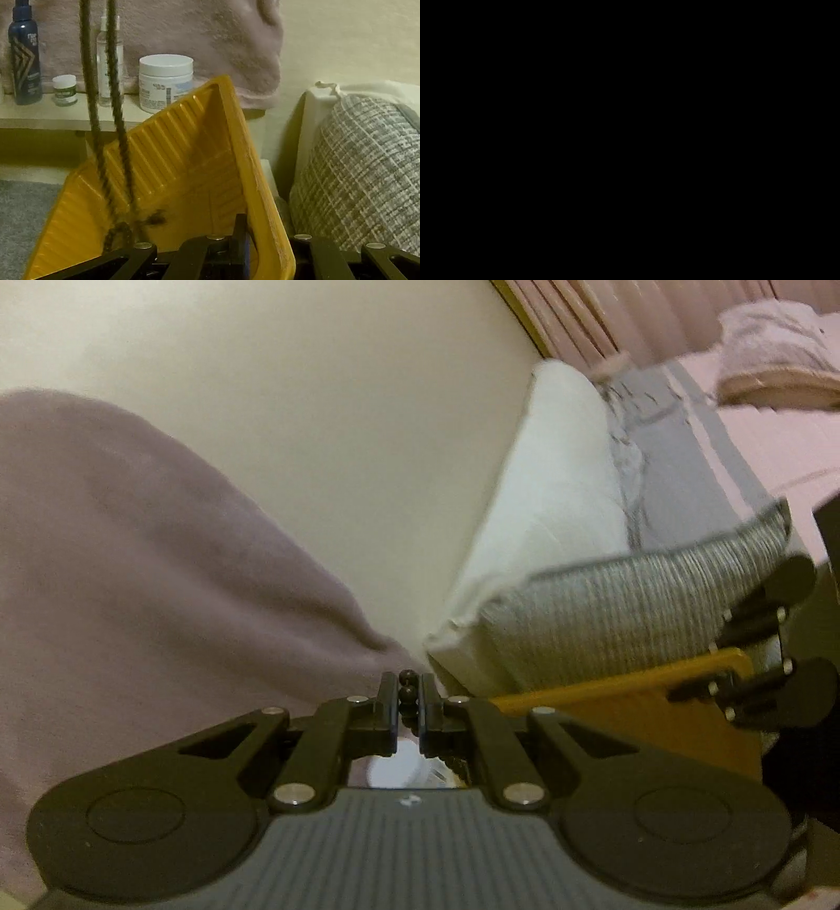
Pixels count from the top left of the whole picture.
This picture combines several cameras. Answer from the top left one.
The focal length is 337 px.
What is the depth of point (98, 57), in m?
0.35
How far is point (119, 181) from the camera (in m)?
0.33
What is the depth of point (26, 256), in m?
0.26
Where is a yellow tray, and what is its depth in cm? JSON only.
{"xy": [187, 154], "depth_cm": 33.6}
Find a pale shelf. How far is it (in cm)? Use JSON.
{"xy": [12, 114], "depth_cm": 32.6}
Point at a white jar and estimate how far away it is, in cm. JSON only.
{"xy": [165, 83], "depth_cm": 34.7}
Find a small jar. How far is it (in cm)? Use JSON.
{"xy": [65, 90], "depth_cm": 35.3}
